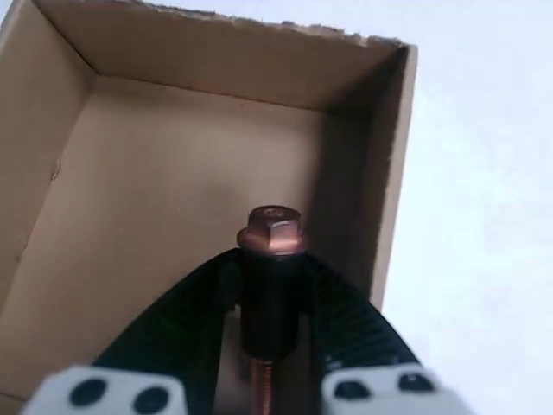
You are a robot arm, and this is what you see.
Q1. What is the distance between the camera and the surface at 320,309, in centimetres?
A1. 10.4

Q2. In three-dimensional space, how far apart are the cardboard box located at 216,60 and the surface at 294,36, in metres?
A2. 0.044

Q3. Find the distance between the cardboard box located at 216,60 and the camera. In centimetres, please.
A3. 18.6

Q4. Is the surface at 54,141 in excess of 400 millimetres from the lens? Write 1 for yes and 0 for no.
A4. 0

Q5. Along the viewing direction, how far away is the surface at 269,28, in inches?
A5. 6.3

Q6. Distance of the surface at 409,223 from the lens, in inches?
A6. 7.3

